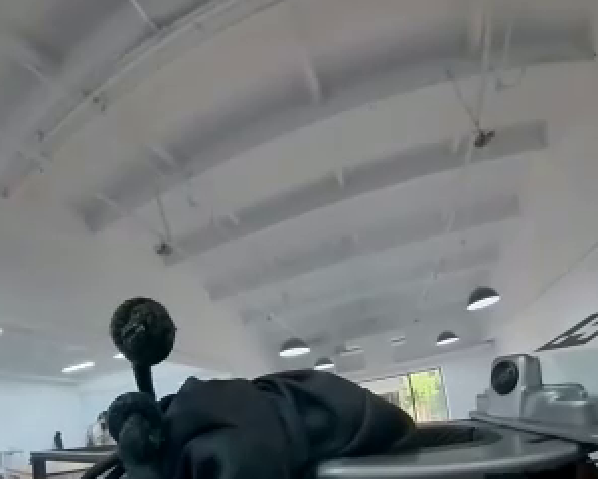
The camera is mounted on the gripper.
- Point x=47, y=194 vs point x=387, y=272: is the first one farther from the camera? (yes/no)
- No
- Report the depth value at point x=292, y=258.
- Maybe 5.64 m.
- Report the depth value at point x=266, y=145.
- 3.26 m.
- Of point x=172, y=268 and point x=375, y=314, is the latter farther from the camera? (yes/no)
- Yes
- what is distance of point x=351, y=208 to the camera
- I'd say 4.74 m.
